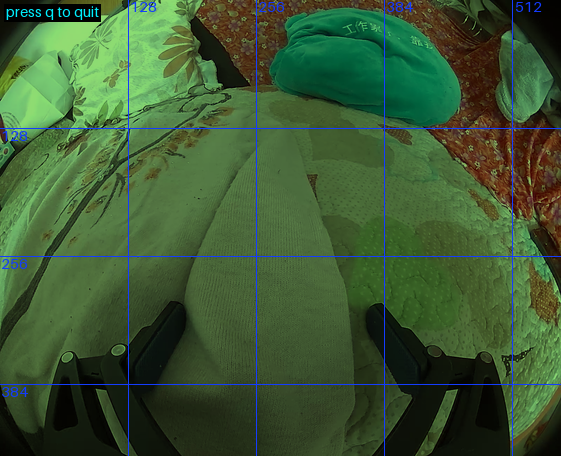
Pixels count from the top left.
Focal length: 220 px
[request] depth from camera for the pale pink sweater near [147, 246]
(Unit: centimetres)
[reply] 11.3 cm.
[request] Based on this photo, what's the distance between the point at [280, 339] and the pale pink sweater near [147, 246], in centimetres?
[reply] 9.2 cm.
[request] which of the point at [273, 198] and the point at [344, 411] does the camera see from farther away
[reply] The point at [273, 198].
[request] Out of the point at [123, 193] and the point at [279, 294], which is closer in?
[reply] The point at [279, 294].
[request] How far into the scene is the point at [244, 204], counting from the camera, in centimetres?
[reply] 12.1 cm.
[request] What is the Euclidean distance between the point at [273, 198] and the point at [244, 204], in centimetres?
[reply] 1.8 cm.
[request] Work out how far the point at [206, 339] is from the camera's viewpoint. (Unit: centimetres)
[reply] 8.2 cm.
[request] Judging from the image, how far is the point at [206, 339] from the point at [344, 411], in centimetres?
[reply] 7.0 cm.
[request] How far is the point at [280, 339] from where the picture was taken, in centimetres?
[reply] 8.5 cm.
